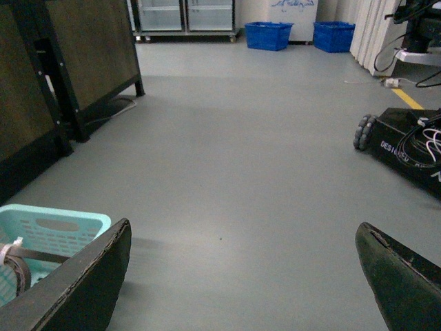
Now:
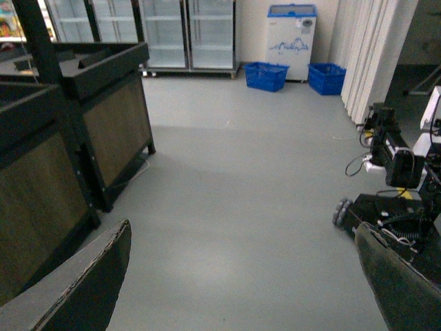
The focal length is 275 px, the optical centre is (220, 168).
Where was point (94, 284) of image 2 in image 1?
on the gripper
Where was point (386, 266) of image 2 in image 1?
on the gripper
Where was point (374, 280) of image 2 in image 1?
on the gripper
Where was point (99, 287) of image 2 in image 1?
on the gripper
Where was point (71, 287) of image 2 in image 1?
on the gripper
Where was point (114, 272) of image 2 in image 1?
on the gripper
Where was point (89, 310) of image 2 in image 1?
on the gripper
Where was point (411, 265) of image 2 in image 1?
on the gripper
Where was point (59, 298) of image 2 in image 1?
on the gripper
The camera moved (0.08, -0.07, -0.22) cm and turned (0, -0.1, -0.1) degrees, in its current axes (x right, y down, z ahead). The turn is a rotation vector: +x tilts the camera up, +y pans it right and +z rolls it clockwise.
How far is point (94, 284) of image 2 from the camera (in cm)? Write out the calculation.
Same point in image 1: it moves with the camera, so can't triangulate
Depth ≈ 7.5 cm
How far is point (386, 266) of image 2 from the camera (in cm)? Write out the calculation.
Same point in image 1: it moves with the camera, so can't triangulate
Depth ≈ 8.3 cm
